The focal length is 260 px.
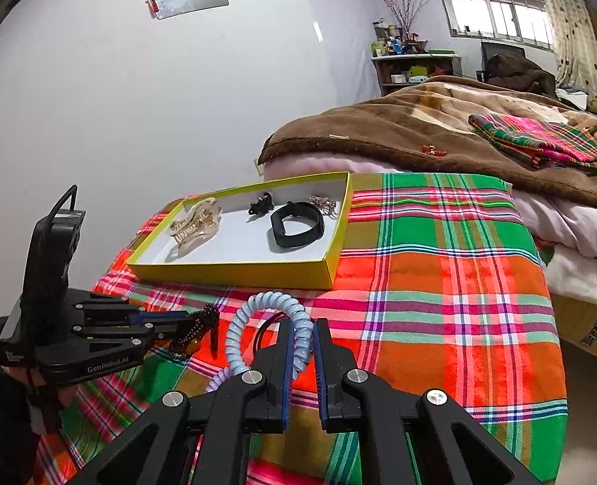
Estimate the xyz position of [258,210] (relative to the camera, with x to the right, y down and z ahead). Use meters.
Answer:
(-0.051, -0.042, 0.327)

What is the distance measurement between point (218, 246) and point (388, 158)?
314 mm

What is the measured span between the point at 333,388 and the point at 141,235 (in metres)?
0.480

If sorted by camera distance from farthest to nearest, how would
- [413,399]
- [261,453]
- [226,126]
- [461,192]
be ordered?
[226,126]
[461,192]
[261,453]
[413,399]

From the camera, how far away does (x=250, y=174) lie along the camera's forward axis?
4.084 ft

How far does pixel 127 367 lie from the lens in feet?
0.431

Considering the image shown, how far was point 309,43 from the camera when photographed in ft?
4.126

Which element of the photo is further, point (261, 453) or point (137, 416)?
point (137, 416)

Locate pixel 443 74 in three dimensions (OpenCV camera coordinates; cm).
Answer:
(117.1, -141.6, 152.8)

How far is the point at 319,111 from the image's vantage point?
147.4 centimetres

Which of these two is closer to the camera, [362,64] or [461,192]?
[461,192]

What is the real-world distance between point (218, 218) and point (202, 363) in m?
0.218

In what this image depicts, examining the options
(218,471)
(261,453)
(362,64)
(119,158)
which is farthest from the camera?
(362,64)

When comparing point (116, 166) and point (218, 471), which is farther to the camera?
point (116, 166)

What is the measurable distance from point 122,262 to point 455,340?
469 mm

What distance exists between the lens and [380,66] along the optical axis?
1.789 m

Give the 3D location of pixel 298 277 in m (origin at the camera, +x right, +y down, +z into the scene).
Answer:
(0.000, 0.028, 0.204)

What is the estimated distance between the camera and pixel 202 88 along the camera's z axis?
3.055 feet

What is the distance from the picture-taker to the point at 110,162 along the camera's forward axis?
0.746m

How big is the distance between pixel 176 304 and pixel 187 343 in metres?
0.068

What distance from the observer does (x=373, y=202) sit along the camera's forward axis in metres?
0.286

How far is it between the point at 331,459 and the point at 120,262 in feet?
1.437

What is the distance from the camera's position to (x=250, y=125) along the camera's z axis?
1.165m
